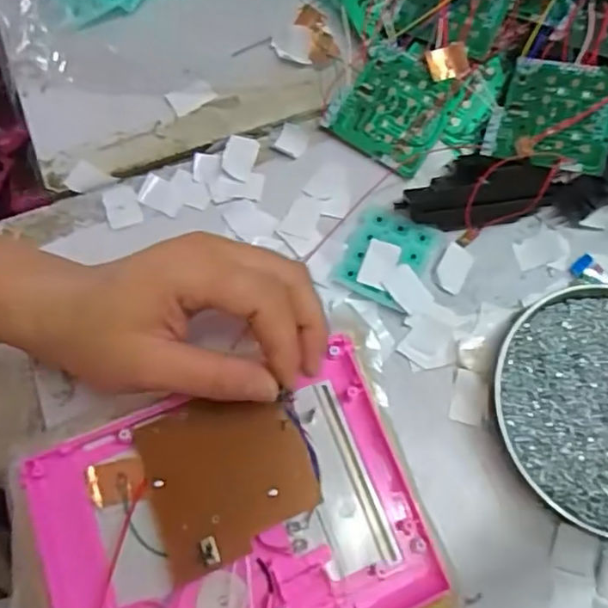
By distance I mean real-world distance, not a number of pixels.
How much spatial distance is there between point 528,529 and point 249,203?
0.824 feet

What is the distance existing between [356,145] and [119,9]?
0.642 ft

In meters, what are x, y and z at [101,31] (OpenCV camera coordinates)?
(-0.142, -0.194, 0.436)

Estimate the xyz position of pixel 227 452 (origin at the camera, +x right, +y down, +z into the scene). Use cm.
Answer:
(-3.5, 7.0, 31.8)

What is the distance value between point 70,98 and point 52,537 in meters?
0.275

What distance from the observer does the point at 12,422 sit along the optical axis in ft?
1.363

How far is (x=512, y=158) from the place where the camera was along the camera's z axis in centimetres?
36.1

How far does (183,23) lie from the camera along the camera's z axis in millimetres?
441

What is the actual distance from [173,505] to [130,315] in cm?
9.6

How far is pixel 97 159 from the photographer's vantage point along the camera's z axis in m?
0.405

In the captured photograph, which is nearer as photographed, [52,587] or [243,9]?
[52,587]

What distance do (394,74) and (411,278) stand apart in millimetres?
142

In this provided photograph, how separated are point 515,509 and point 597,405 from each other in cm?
7.3

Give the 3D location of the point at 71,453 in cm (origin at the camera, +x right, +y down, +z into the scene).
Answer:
(-10.9, 6.9, 32.2)

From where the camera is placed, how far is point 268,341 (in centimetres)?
27.3

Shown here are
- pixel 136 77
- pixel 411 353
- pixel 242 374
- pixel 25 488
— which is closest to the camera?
pixel 242 374

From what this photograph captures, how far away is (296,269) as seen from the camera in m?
0.293

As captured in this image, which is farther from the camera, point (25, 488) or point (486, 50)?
point (486, 50)

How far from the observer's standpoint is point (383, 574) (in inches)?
12.17

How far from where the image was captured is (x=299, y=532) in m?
0.312

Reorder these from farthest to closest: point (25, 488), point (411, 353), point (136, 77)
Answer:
1. point (136, 77)
2. point (411, 353)
3. point (25, 488)

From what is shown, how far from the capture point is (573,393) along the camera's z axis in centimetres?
34.8

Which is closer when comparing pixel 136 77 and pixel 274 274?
pixel 274 274
